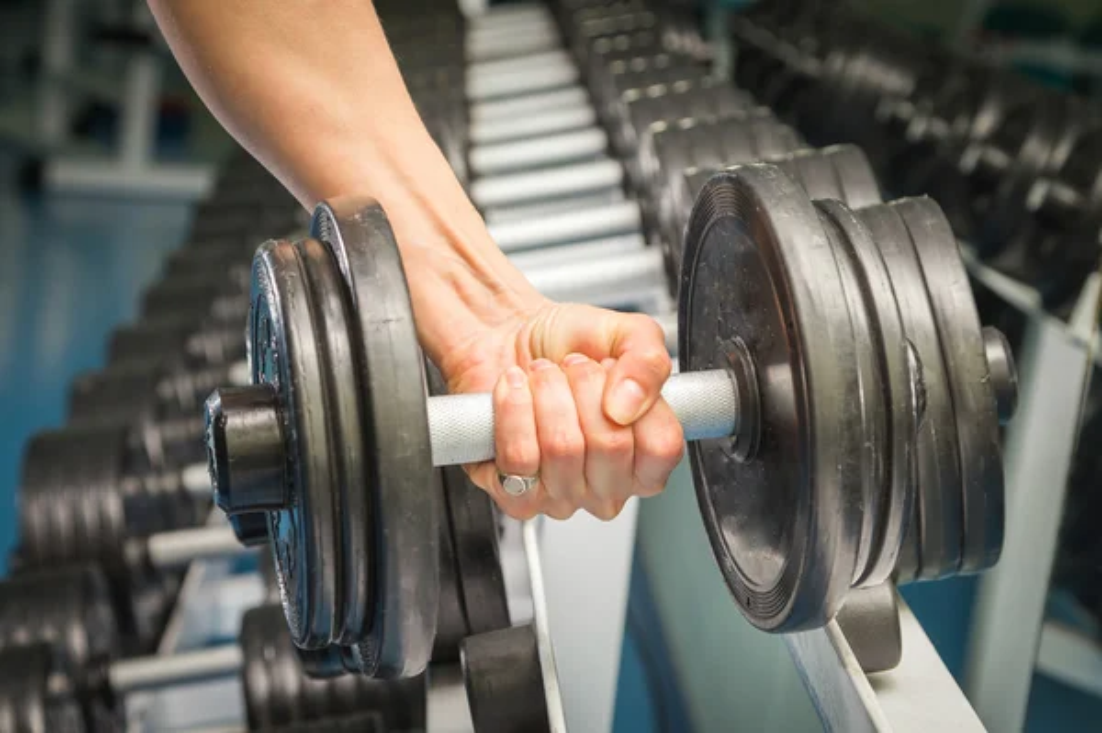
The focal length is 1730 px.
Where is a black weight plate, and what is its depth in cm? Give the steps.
Position in the image: (388, 438)
Endpoints: (362, 199), (414, 673)
Span in the image = √((414 − 362)² + (673 − 199)²) = 477 px
Actual span ≈ 18.6 cm
Distance from the camera = focal length × actual span ÷ span in the image = 1730 × 18.6 ÷ 477 = 67.5 cm
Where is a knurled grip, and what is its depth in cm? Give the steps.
Position in the image: (682, 395)
Endpoints: (428, 428), (737, 399)
Span in the image = √((737 − 428)² + (428 − 399)²) = 310 px
Actual span ≈ 13.7 cm
Distance from the camera = focal length × actual span ÷ span in the image = 1730 × 13.7 ÷ 310 = 76.5 cm
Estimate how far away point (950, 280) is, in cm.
83.0
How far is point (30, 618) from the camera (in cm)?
104.8
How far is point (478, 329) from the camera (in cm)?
83.2
